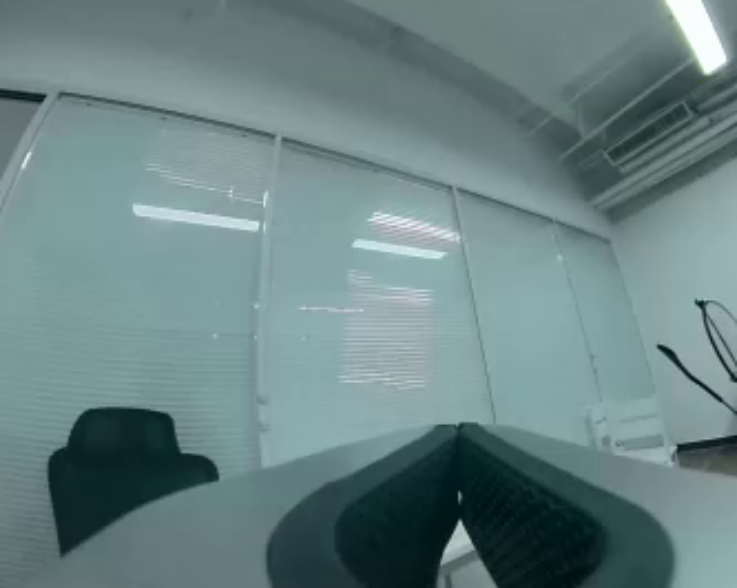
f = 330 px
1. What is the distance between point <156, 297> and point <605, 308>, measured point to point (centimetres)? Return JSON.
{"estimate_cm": 312.3}
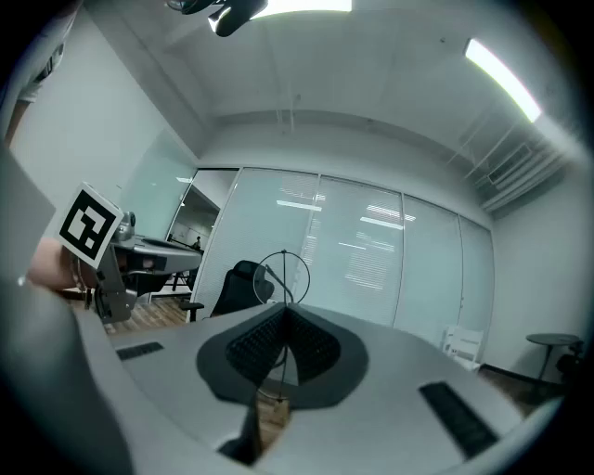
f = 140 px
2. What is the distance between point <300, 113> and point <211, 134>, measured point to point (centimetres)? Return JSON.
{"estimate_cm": 179.0}
